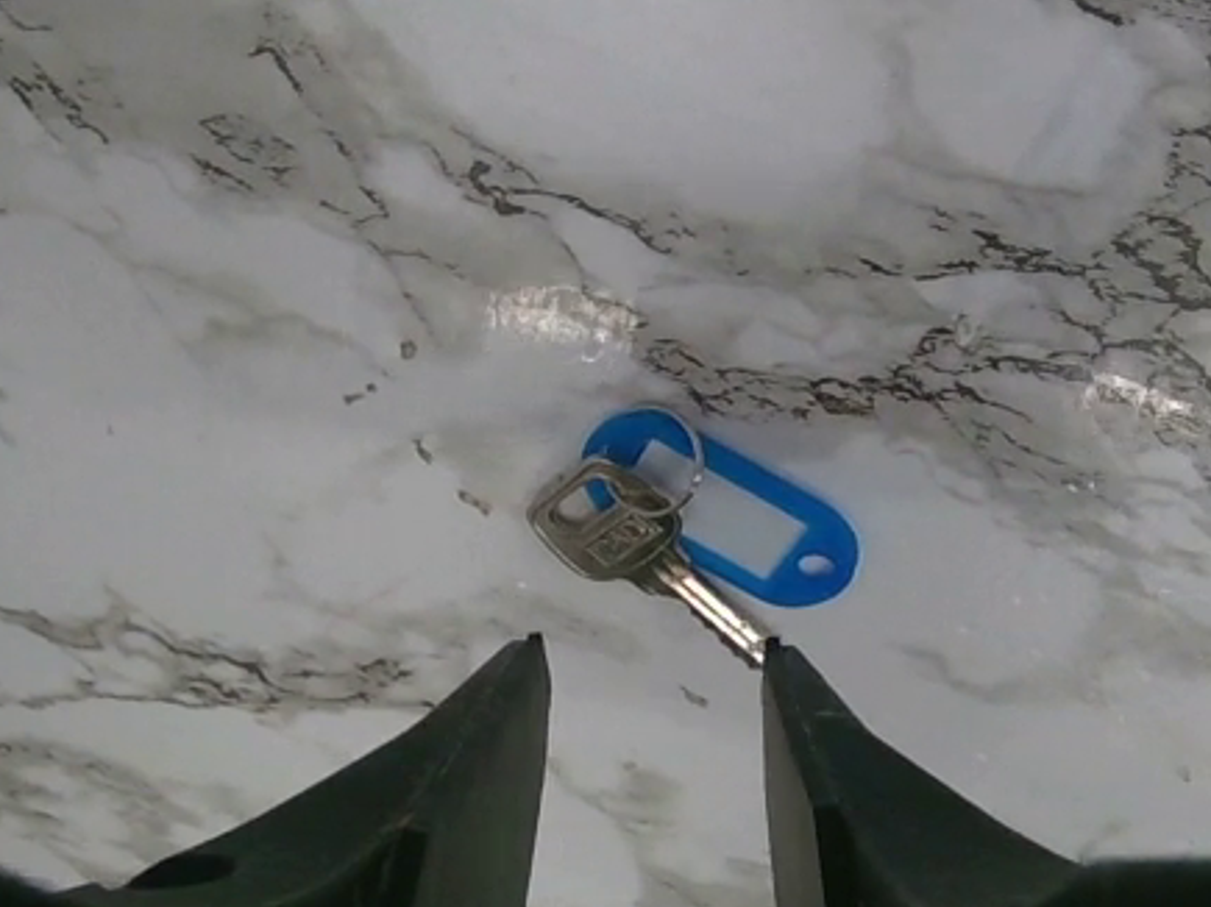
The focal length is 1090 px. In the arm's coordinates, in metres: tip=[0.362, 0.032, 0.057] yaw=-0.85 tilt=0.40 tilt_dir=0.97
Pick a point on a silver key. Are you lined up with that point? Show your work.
Silver key: at (627, 541)
Spot straight below the gripper: (685, 540)
Offset right in the picture ≈ -0.010 m
Offset up in the picture ≈ -0.001 m
Picture right, in the arm's axes = (cos(yaw), sin(yaw)) = (cos(-0.85), sin(-0.85)) = (0.660, -0.751)
Picture up, in the arm's axes = (-sin(yaw), cos(yaw)) = (0.751, 0.660)
Move = offset right × picture right + offset up × picture up = -0.010 × (0.660, -0.751) + (-0.001) × (0.751, 0.660) = (-0.007, 0.007) m
Target = tip + move = (0.362, 0.032) + (-0.007, 0.007) = (0.355, 0.039) m
Distance to move = √((-0.007)² + 0.007²) = 0.010 m
Lined up (within 0.02 m)? 0.010 < 0.02, so yes
